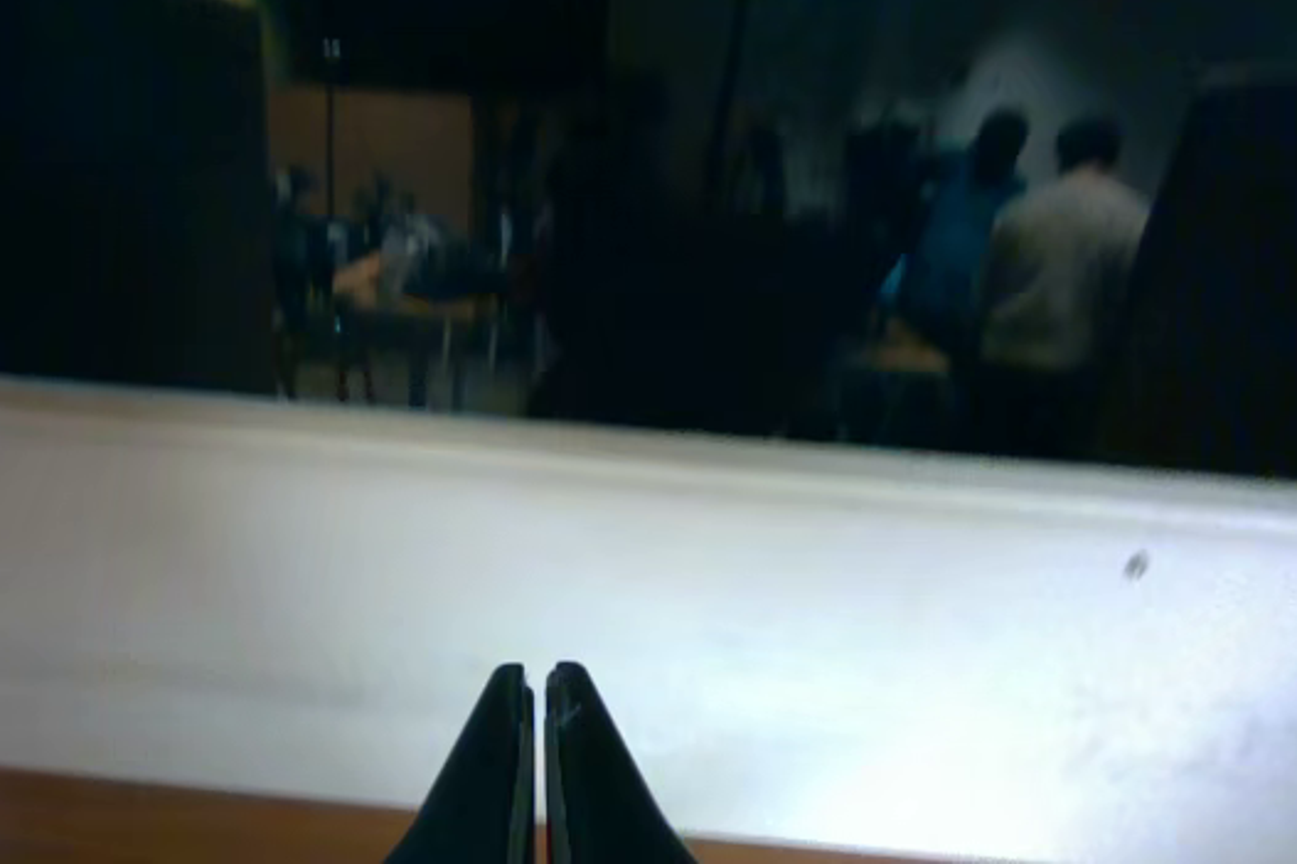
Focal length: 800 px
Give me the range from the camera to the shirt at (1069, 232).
The shirt at (1069, 232) sits about 59.6 centimetres away.
